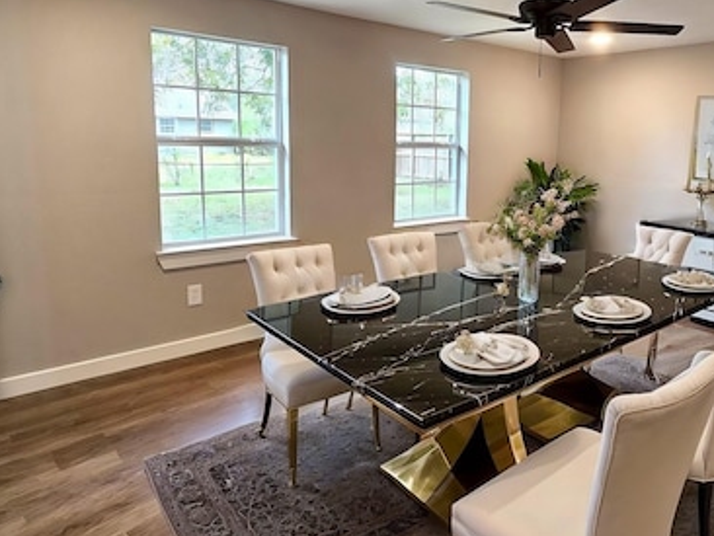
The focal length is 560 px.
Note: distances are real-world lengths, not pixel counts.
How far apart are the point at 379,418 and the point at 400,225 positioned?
2.24 meters

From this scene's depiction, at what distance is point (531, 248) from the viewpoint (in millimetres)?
2444

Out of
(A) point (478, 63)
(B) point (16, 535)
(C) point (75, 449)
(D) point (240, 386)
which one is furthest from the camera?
(A) point (478, 63)

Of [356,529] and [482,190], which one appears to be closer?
[356,529]

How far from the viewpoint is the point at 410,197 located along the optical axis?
199 inches

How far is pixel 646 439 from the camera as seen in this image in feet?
4.14

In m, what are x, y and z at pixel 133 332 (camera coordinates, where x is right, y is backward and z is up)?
(-1.36, -3.93, -0.38)

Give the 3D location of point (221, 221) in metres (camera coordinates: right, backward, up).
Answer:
(-0.92, -4.20, 0.36)

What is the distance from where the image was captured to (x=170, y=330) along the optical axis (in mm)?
4053

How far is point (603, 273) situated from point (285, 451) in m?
1.92

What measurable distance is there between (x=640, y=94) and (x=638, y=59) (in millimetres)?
341

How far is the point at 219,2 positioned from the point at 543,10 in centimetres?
223

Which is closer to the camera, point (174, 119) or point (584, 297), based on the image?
point (584, 297)

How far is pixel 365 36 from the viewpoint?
171 inches

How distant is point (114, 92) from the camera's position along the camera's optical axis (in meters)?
3.56

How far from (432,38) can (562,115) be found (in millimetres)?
1883

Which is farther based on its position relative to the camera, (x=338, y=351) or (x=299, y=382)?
(x=299, y=382)

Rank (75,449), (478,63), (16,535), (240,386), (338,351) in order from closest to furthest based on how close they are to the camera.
(338,351)
(16,535)
(75,449)
(240,386)
(478,63)

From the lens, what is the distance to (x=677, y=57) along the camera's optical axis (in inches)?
177

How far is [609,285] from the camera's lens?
9.15ft

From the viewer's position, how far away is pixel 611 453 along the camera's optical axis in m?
1.26

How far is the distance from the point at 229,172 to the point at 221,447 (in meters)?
1.96

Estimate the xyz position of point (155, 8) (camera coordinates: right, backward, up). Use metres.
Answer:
(-1.21, -3.56, 1.61)
